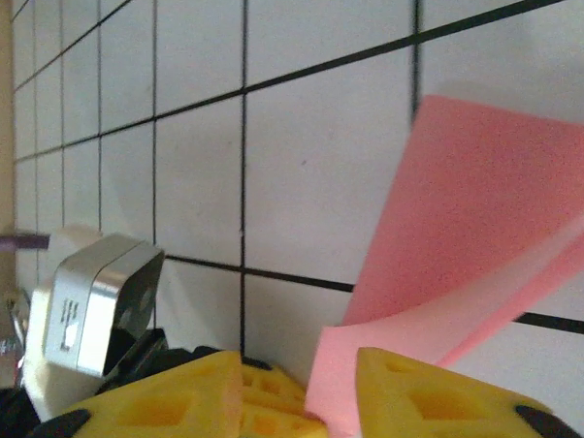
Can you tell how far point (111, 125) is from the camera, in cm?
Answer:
Approximately 33.0 cm.
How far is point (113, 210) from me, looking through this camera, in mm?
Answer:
The depth is 328 mm.
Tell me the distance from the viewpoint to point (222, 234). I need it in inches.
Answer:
Point (222, 234) sits about 9.0 in away.
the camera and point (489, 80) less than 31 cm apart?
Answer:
Yes
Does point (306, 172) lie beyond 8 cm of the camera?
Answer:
Yes
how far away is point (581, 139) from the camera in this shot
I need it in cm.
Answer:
Around 11.3 cm.
